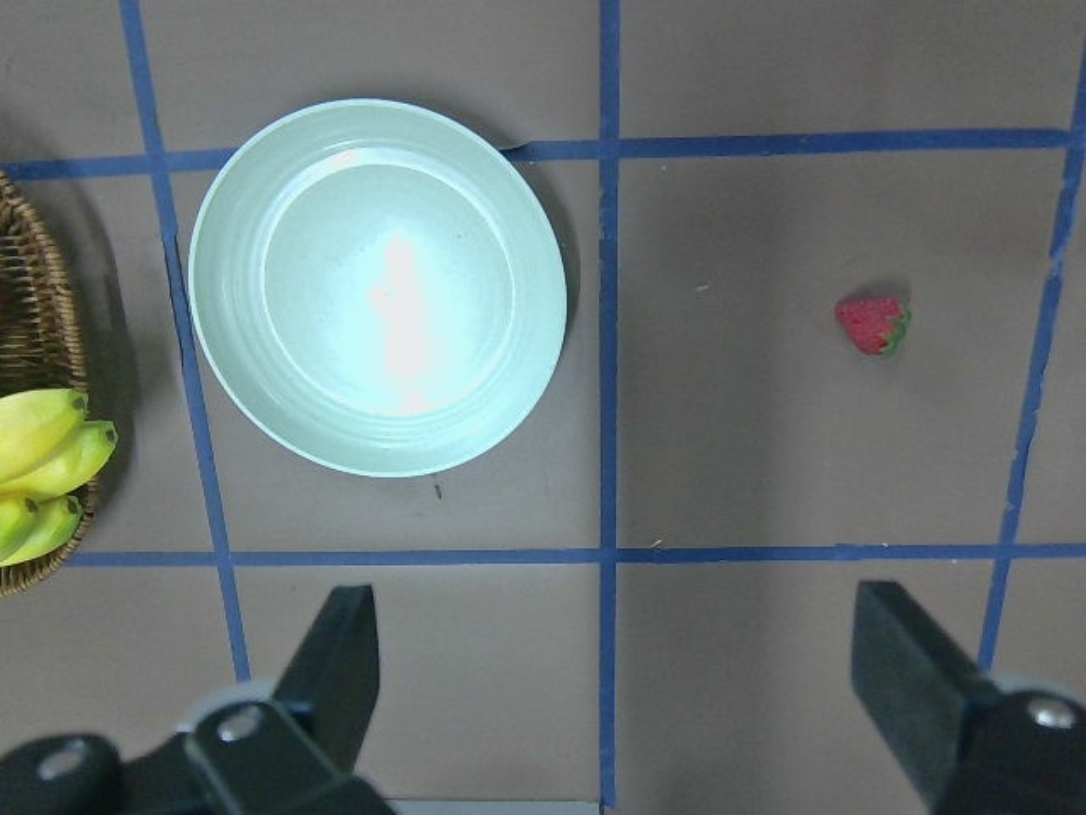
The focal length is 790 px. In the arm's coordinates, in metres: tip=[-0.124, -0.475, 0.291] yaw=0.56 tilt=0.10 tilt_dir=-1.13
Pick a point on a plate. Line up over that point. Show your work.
Plate: pixel (379, 281)
Going straight down, the gripper lands at: (594, 318)
Error right in the image: about -0.116 m
Error up in the image: about 0.024 m
Image right, in the arm's axes = (cos(yaw), sin(yaw)) = (cos(0.56), sin(0.56)) = (0.847, 0.531)
Image up, in the arm's axes = (-sin(yaw), cos(yaw)) = (-0.531, 0.847)
Move = error right * image right + error up * image up = -0.116 * (0.847, 0.531) + 0.024 * (-0.531, 0.847) = (-0.111, -0.041) m
Target = tip + move = (-0.124, -0.475) + (-0.111, -0.041) = (-0.235, -0.516) m
Length of the move = sqrt((-0.111)^2 + (-0.041)^2) = 0.118 m
Lined up before moving (within 0.02 m)? 0.118 >= 0.02, so no
